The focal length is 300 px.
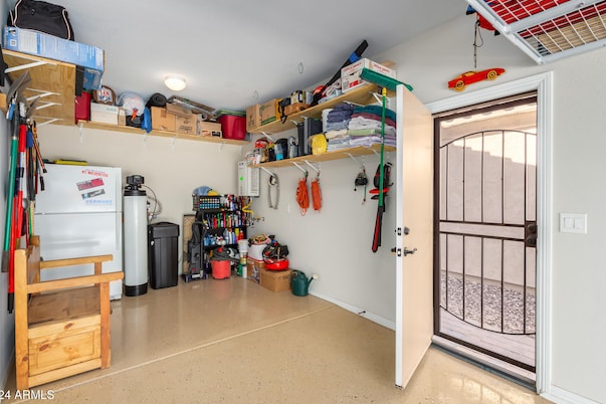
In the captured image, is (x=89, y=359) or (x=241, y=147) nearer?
(x=89, y=359)

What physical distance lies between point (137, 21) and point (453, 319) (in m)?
4.05

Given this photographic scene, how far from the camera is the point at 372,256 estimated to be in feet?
10.3

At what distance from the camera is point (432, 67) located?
2547 millimetres

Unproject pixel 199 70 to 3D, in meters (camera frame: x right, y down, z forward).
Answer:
(-1.13, -1.44, 3.33)

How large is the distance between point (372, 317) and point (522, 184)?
3057 mm

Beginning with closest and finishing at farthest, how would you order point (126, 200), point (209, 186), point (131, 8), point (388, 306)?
point (131, 8) → point (388, 306) → point (126, 200) → point (209, 186)

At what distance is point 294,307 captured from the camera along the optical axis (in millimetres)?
3519

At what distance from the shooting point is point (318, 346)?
104 inches

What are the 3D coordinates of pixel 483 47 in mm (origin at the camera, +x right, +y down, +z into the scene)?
(1331, -1135, 2225)

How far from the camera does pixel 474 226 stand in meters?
4.81

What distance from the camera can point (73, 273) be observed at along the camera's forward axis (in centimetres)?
344

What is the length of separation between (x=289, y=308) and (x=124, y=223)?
2402mm

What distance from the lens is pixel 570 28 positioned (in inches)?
61.2

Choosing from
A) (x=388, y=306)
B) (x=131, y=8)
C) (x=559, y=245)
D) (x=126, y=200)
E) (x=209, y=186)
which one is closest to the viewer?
(x=559, y=245)

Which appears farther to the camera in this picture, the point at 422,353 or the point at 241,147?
the point at 241,147

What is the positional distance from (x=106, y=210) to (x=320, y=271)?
270 cm

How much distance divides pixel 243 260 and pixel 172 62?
115 inches

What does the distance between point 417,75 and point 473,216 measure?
123 inches

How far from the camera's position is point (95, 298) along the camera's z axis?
8.29 ft

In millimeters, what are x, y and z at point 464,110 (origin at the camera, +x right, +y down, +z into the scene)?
(1303, -741, 2440)

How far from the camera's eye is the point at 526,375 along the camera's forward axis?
2188mm

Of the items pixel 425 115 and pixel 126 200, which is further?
pixel 126 200
